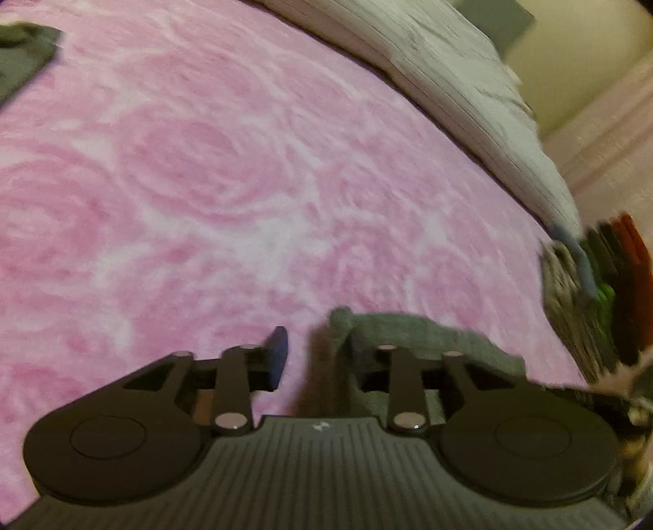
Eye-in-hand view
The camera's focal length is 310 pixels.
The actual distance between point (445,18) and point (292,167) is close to 1.09 m.
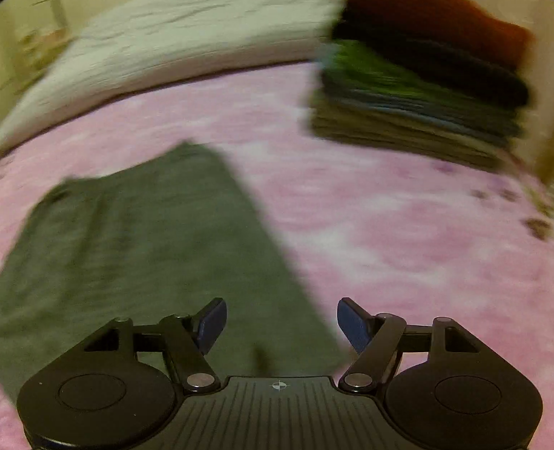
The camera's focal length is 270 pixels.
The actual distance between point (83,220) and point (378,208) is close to 0.37 m.
